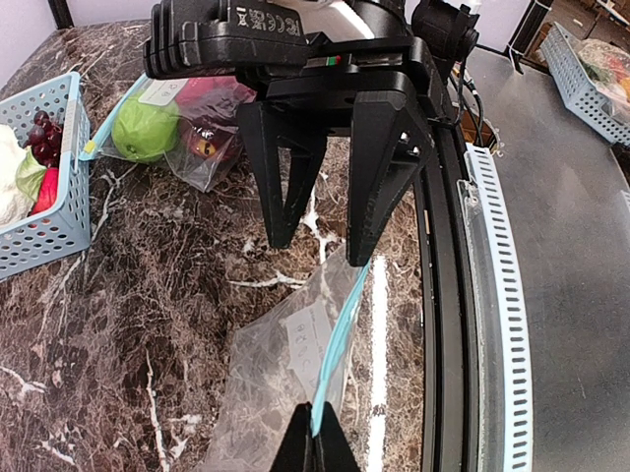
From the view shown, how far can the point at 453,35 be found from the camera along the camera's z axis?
0.339 metres

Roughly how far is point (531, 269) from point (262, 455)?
339mm

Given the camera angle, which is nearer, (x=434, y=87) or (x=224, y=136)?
(x=434, y=87)

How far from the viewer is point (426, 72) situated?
4.90 inches

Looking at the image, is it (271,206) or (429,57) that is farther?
(271,206)

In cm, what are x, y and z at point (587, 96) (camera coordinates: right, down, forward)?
(52.5, -26.4, 44.1)

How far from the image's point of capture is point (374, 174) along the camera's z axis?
137 millimetres

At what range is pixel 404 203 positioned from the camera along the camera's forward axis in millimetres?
353

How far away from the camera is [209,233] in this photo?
31.4 cm

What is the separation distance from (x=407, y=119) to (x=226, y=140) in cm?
21.1

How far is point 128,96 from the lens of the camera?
0.980 feet

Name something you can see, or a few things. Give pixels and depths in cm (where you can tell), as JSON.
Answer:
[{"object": "green apple", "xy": [143, 128], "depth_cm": 28.7}, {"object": "basket", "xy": [69, 202]}]

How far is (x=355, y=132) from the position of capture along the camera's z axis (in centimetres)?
13.5

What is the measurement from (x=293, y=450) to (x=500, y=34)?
2.600 feet

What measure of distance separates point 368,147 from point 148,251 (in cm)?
24.6

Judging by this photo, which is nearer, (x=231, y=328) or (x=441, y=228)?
(x=231, y=328)

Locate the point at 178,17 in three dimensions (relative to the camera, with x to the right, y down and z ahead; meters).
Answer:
(-0.035, -0.061, 0.075)

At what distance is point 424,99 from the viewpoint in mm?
144
